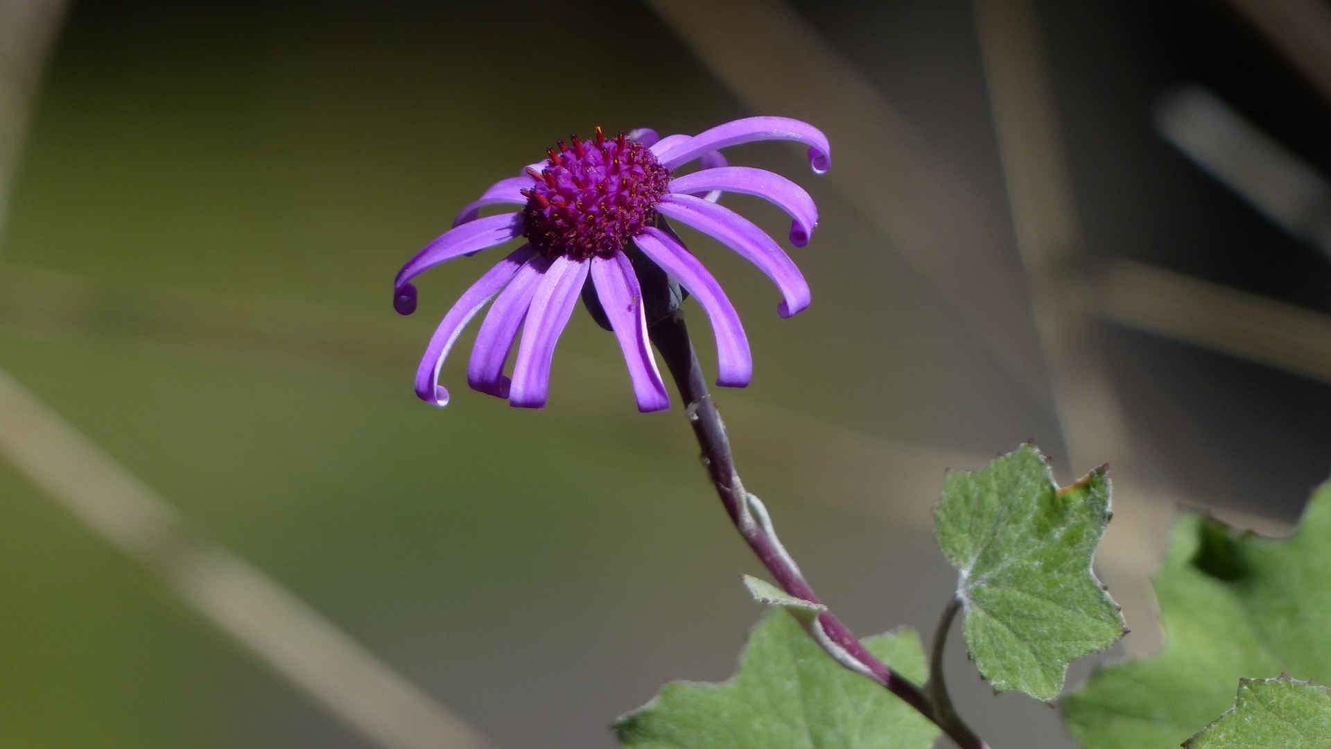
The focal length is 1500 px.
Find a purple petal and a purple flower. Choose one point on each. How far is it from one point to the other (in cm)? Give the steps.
Purple petal: pixel (749, 136), depth ≈ 10.9 cm
Purple flower: pixel (602, 241), depth ≈ 11.0 cm
Difference in the image plane ≈ 1.3 cm
Depth difference = 11.0 − 10.9 = 0.1 cm
Distance = √(difference in the image plane² + depth difference²) = √(1.3² + 0.1²) = 1.3 cm
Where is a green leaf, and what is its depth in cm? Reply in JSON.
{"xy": [1028, 568], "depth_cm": 10.3}
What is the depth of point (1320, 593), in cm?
12.2
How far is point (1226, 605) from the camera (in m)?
0.126
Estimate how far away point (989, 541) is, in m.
0.106
